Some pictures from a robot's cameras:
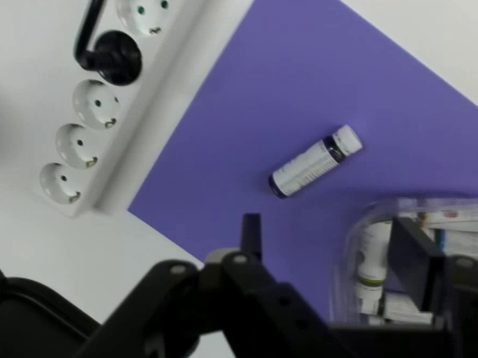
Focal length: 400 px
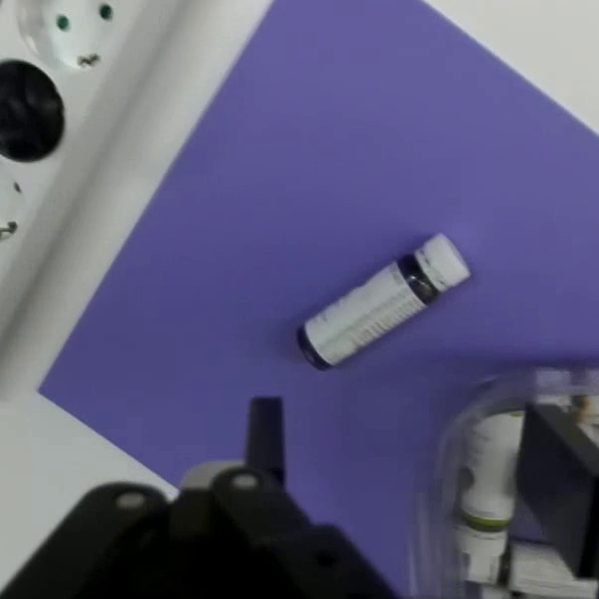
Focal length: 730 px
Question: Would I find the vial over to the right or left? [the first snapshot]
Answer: right

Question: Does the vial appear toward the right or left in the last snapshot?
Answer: right

